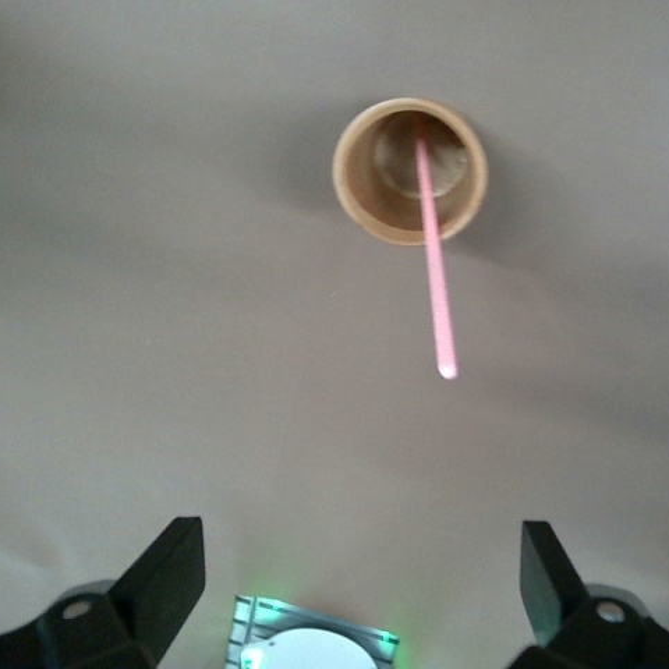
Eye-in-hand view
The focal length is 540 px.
vertical aim offset for the thin pink chopstick, gripper frame: up 0.044 metres
left or right the thin pink chopstick: right
end effector to the tan cup axial: 0.241 metres
EE vertical move in image to aim at the tan cup: up
end effector to the thin pink chopstick axial: 0.092 metres
